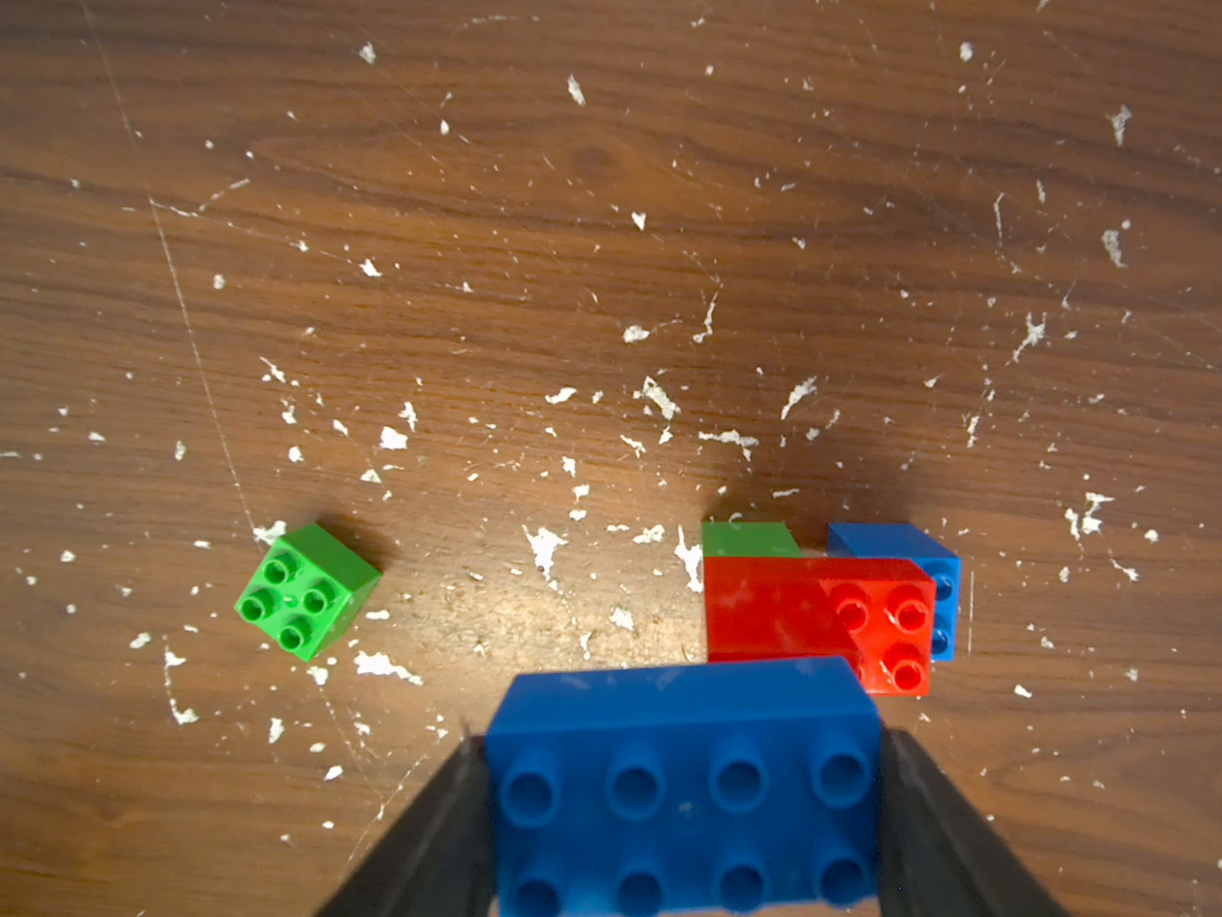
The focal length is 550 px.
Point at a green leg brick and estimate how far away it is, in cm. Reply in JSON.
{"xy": [746, 540], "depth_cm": 18.4}
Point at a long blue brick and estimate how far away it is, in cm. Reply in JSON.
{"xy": [687, 820], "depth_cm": 8.5}
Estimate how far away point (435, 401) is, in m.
0.20
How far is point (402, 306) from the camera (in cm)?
19.8
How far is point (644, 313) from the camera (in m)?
0.20
